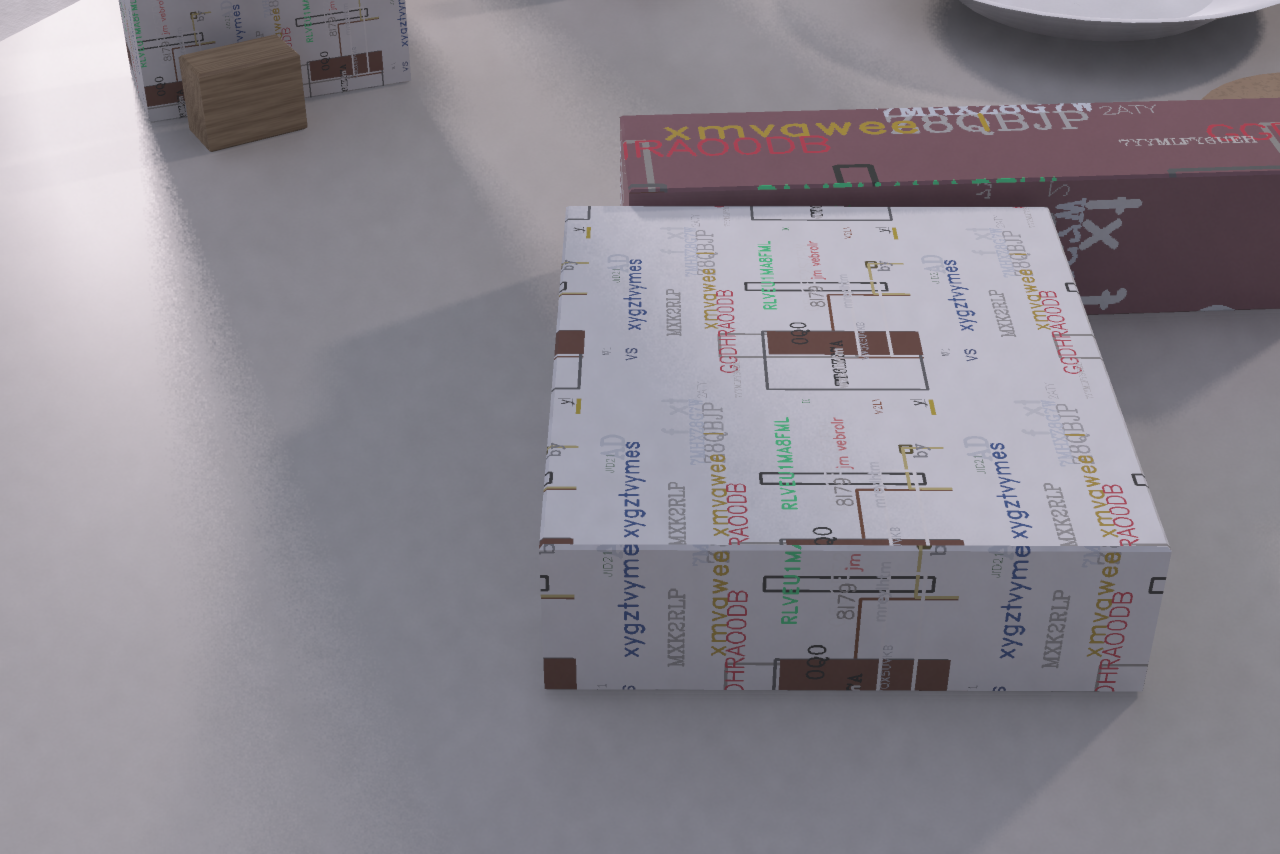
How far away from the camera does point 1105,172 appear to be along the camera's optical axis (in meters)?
0.50

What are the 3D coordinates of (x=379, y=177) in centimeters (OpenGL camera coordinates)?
(-8.2, 7.8, -58.8)

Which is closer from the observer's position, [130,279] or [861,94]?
[130,279]

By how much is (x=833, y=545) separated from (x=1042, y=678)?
5.8 centimetres

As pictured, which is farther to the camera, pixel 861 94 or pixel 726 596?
pixel 861 94

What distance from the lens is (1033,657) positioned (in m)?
0.39

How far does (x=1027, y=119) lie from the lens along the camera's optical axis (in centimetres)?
52.3

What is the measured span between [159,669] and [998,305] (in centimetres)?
21.1

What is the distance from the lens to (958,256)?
0.47 meters

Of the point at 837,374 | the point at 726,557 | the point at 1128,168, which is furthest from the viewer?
the point at 1128,168

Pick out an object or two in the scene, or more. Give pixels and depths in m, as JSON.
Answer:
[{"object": "box", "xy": [837, 458], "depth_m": 0.399}]

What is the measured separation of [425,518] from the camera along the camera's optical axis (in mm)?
446

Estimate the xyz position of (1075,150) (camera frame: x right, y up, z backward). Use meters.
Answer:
(0.118, 0.075, -0.507)

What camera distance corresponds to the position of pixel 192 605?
420mm

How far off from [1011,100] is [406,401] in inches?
10.18

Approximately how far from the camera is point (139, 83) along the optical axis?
625 millimetres

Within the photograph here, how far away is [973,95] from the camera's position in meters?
0.64

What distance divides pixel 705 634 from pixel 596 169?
9.49 inches
